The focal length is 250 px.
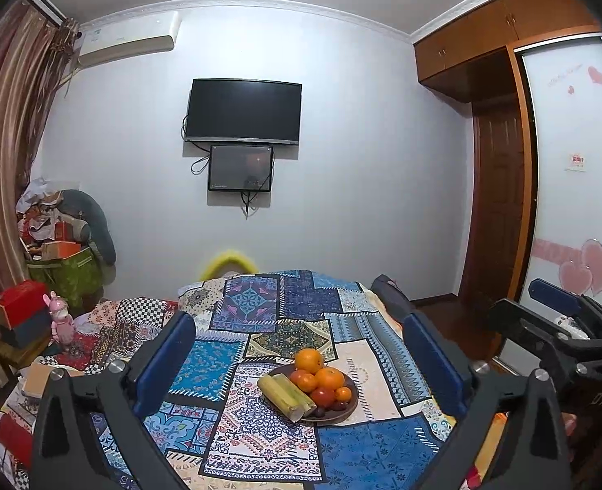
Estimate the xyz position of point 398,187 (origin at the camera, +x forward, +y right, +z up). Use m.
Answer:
(1.820, 0.760, 0.449)

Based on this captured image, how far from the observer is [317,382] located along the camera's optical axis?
422mm

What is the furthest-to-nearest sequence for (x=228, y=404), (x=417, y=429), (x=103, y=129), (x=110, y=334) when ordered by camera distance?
(x=103, y=129) → (x=110, y=334) → (x=228, y=404) → (x=417, y=429)

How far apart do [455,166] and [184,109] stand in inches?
90.14

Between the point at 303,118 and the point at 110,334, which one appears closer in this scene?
the point at 110,334

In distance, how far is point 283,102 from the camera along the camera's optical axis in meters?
1.426

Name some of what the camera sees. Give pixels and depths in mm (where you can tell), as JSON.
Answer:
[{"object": "patchwork cloth", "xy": [361, 456]}, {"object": "wardrobe", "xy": [573, 182]}, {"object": "red fruit", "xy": [323, 396], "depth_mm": 396}, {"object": "TV", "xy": [244, 111], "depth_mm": 1382}, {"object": "dark round plate", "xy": [351, 403], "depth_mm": 405}]

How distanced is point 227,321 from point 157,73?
5.573ft

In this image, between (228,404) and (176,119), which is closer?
(228,404)

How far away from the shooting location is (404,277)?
79.44 inches

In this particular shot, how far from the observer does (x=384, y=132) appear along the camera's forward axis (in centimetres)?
170.2

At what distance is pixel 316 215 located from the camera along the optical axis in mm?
1707

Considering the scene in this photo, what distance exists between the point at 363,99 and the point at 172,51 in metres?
1.470

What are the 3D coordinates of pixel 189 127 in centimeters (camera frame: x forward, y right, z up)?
(132.0, -69.0, 72.0)

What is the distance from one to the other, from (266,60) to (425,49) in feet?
4.460

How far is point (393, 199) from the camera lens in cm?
183.1

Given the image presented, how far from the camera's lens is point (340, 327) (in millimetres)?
717

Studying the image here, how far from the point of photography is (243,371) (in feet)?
1.617
